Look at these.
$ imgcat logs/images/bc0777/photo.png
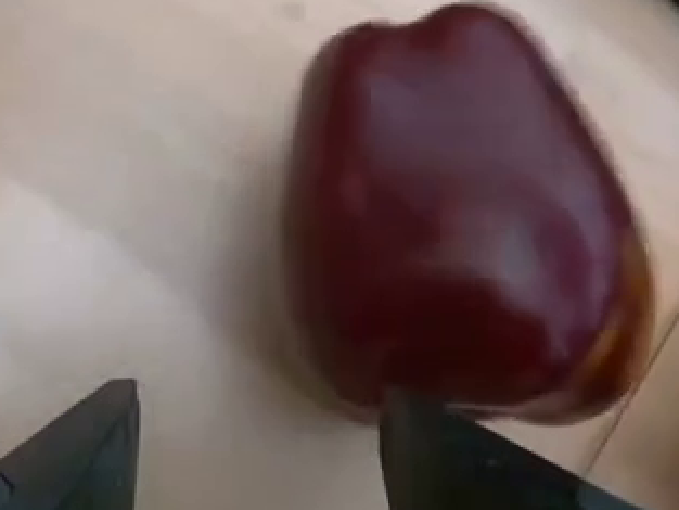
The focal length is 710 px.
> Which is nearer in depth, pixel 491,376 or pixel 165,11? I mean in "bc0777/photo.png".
Pixel 491,376
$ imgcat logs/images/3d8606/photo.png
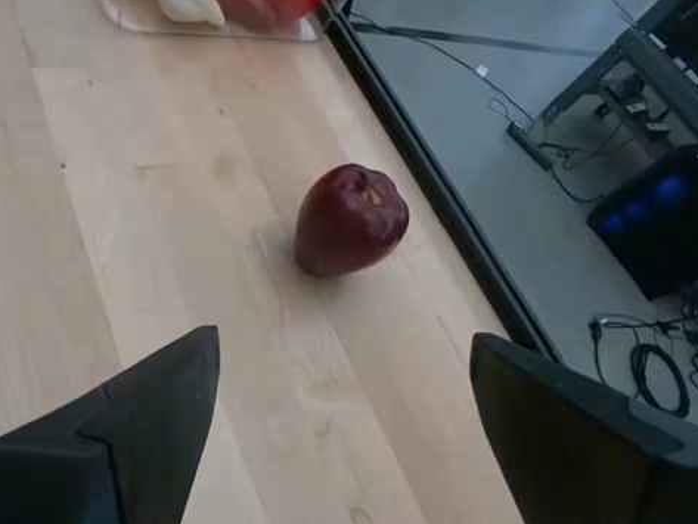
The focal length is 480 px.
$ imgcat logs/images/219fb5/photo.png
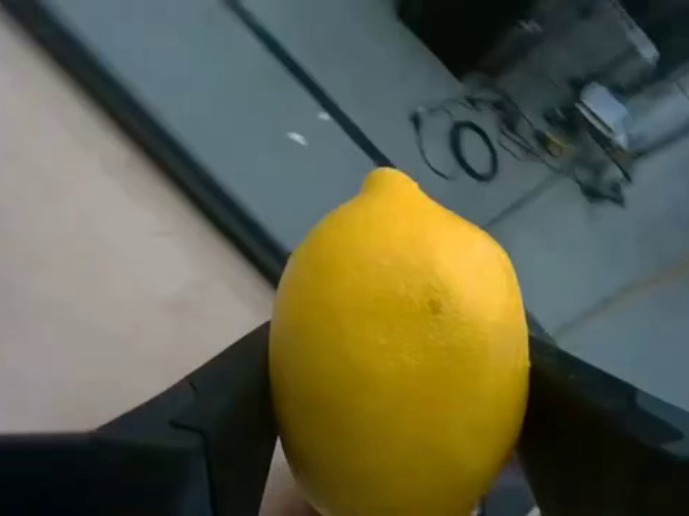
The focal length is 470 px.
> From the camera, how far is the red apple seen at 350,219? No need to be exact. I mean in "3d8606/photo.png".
0.30 m
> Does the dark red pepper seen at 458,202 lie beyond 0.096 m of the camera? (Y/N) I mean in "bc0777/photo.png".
Y
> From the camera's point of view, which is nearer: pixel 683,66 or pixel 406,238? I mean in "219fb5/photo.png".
Pixel 406,238
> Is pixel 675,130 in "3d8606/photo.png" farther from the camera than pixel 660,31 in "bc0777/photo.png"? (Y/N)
Y
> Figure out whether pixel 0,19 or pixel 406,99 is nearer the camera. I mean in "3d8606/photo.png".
Pixel 0,19
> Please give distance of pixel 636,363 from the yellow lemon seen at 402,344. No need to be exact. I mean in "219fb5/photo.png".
2.44 m
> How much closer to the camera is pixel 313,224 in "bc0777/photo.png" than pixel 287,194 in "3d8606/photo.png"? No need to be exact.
0.25 m
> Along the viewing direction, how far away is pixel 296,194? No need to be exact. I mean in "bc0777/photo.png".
0.14 m
